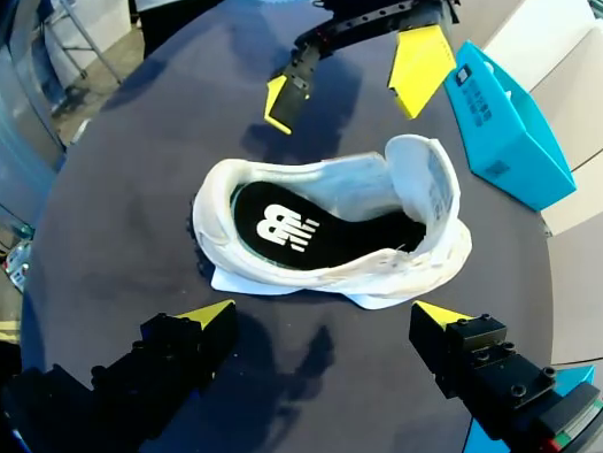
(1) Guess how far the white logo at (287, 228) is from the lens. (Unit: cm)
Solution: The white logo at (287, 228) sits 17.8 cm from the camera.
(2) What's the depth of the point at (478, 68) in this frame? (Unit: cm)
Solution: The range from the camera to the point at (478, 68) is 33.5 cm.
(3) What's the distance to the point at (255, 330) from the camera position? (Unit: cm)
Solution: From where the picture was taken, the point at (255, 330) is about 20.9 cm away.
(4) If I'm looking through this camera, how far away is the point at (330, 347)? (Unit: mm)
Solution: The distance between the lens and the point at (330, 347) is 217 mm.
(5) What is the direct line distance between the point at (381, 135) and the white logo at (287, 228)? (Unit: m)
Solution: As the crow flies, the point at (381, 135) to the white logo at (287, 228) is 0.244 m.
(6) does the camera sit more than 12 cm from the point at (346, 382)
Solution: yes
